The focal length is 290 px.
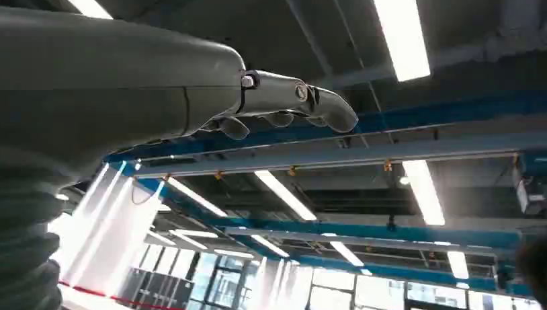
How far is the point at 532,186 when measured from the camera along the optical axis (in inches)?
66.20

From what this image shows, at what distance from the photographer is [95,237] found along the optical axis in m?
3.852

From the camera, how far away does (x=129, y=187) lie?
431.8 centimetres

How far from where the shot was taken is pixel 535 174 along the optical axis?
5.557 ft

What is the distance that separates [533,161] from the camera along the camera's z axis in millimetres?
1690
